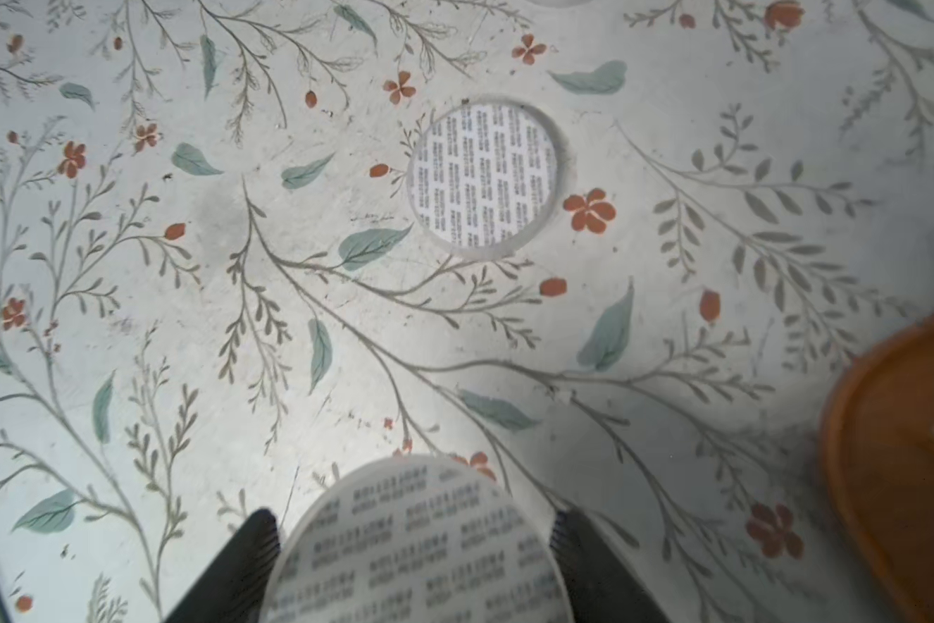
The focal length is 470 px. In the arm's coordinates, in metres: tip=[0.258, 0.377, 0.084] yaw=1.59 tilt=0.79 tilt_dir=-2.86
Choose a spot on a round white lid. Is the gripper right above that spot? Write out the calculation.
Round white lid: at (419, 595)
Where the gripper would land: (425, 540)
Offset right in the picture ~ 0.004 m
Offset up in the picture ~ -0.004 m
Picture right, in the arm's axes = (cos(yaw), sin(yaw)) = (cos(1.59), sin(1.59)) = (-0.019, 1.000)
Picture up, in the arm's axes = (-sin(yaw), cos(yaw)) = (-1.000, -0.019)
Move = offset right * picture right + offset up * picture up = 0.004 * (-0.019, 1.000) + (-0.004) * (-1.000, -0.019) = (0.004, 0.004) m
New position = tip + move = (0.258, 0.377) + (0.004, 0.004) = (0.262, 0.381) m
Distance to move = sqrt(0.004**2 + 0.004**2) = 0.006 m
Lined up (within 0.02 m)? 0.006 < 0.02, so yes
